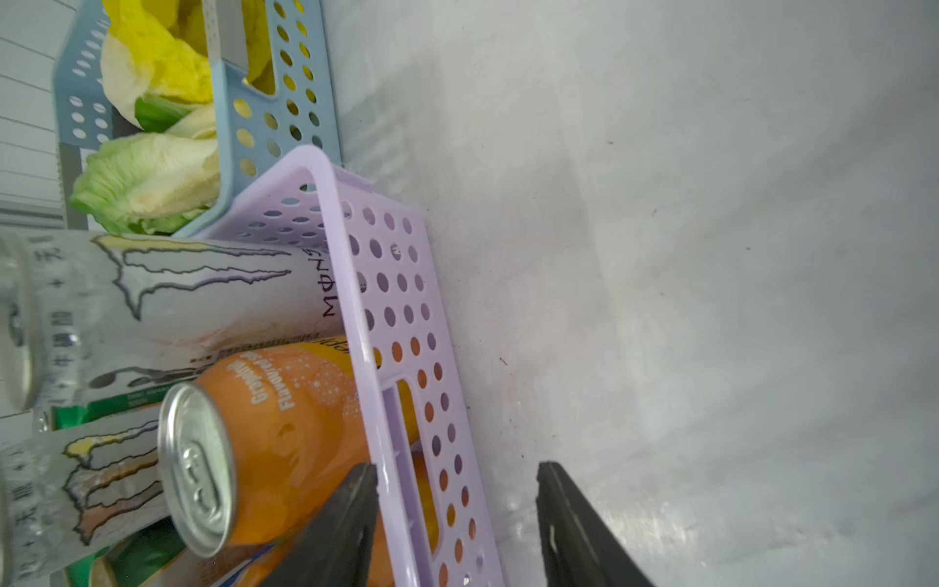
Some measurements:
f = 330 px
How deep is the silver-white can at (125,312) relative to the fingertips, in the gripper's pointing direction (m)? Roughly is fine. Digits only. 0.03
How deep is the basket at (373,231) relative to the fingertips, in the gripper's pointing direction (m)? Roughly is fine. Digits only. 0.07
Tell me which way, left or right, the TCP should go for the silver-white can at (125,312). left
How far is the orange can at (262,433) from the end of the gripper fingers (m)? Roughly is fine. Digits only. 0.06
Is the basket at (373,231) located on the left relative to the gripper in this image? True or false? True.
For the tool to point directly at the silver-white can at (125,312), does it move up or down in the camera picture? up
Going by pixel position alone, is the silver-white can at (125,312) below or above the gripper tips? Above.
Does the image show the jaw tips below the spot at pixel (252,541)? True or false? False.
